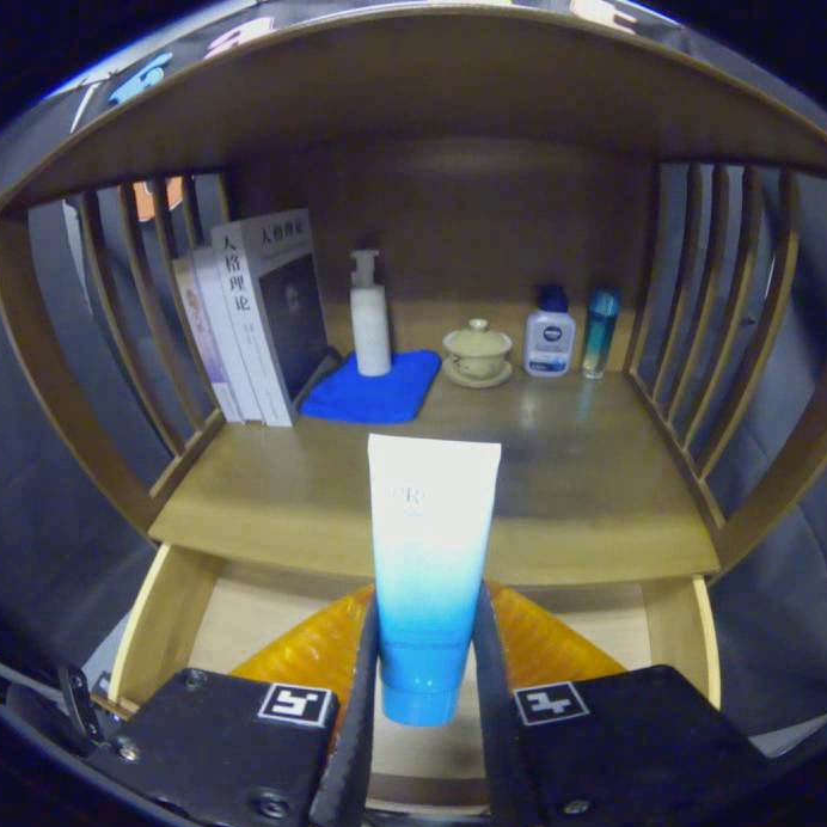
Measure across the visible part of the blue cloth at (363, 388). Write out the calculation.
Physical size ≈ 13.9 cm
Edge pixels: (311, 392), (429, 385)
Size in pixels = √((429 − 311)² + (392 − 385)²) = 118 px
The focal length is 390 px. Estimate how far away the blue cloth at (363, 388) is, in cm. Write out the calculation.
Depth = focal length × physical size / size in pixels = 390 × 13.9 / 118 = 45.9 cm
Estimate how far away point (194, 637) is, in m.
0.30
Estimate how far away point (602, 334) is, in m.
0.45
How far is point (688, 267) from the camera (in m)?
0.29
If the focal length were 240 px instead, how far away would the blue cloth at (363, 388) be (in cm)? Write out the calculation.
Depth = focal length × physical size / size in pixels = 240 × 13.9 / 118 = 28.3 cm
